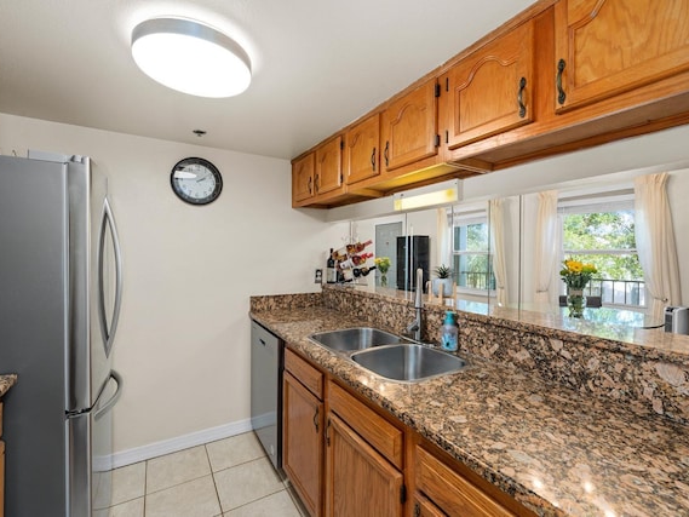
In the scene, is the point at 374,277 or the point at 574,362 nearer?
the point at 574,362

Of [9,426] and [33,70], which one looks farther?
[33,70]

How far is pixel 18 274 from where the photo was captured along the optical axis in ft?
4.08

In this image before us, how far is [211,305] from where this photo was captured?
8.23 ft

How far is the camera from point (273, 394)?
6.82ft

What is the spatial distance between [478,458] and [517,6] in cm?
137

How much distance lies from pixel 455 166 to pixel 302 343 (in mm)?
1167

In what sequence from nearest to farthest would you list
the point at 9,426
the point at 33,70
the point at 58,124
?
the point at 9,426
the point at 33,70
the point at 58,124

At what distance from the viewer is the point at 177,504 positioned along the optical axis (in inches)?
73.3

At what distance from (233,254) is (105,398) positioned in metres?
1.24

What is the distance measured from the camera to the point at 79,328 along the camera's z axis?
51.6 inches

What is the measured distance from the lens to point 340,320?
7.62 ft

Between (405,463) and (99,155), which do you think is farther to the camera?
(99,155)

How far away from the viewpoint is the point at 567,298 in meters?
1.46

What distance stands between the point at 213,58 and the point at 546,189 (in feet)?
4.65

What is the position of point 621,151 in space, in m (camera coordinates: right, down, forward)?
(0.95, -0.37, 1.10)

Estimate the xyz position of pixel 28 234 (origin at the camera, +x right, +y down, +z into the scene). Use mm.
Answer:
(-1203, -92, 1257)

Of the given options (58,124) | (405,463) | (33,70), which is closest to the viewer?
(405,463)

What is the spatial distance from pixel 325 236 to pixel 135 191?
148 cm

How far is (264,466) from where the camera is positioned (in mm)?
2183

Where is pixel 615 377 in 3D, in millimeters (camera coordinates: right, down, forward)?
(881, 385, 1037)

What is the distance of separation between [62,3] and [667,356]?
219cm

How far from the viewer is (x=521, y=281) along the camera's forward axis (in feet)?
5.19
